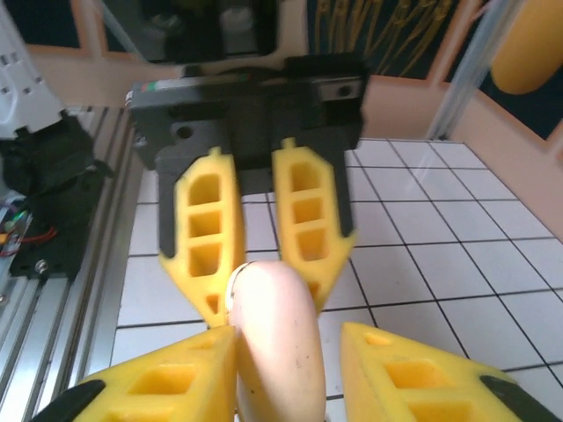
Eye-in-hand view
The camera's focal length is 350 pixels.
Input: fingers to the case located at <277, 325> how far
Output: 1.1 centimeters
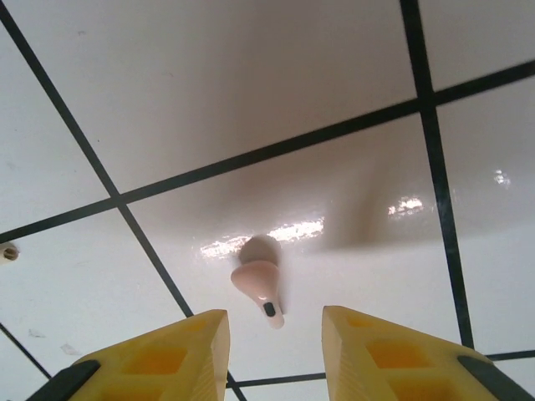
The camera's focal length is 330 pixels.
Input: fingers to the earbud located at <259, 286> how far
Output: 1.9 centimeters
